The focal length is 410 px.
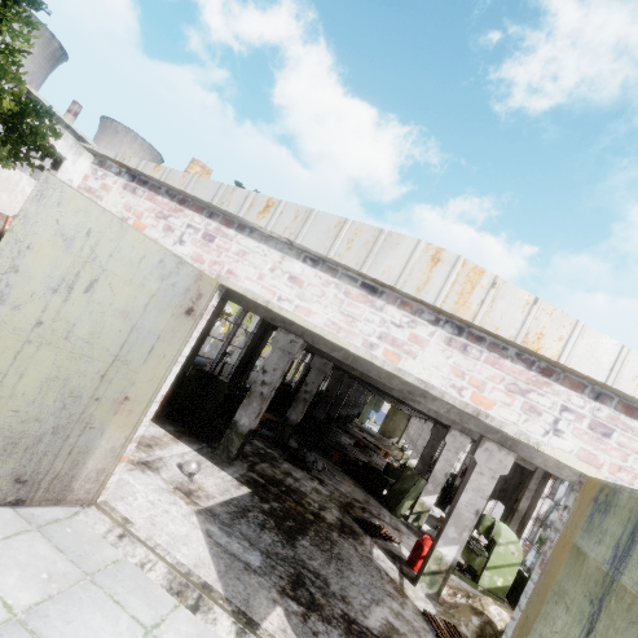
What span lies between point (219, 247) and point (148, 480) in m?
4.68

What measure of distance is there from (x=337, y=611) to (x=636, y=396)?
18.5ft

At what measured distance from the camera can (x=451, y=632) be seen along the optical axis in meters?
8.53

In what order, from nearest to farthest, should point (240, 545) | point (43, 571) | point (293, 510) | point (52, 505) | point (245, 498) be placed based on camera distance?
point (43, 571) < point (52, 505) < point (240, 545) < point (245, 498) < point (293, 510)

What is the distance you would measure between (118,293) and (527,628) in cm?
607

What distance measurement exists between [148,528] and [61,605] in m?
2.00

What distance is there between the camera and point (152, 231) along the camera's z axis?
688 cm

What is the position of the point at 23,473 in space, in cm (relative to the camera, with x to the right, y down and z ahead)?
(-375, 195, 503)

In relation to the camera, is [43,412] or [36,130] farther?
[36,130]

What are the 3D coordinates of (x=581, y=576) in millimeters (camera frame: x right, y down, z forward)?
(2464, 2429, 4065)

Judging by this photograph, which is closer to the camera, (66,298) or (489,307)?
(66,298)

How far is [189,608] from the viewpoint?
5.28 metres

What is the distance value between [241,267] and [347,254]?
1.71m

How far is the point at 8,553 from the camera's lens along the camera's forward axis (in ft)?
14.8

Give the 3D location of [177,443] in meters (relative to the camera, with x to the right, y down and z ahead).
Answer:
(-3.67, 3.20, 10.50)

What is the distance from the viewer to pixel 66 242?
4503mm

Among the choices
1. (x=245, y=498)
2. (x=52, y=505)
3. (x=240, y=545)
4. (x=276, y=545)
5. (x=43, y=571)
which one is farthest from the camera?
(x=245, y=498)

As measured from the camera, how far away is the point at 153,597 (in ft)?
16.8

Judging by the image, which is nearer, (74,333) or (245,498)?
(74,333)

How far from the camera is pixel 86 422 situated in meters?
5.46

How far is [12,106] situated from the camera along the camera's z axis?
8883mm

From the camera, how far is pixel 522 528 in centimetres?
1473

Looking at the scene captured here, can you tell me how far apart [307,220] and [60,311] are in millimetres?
3494
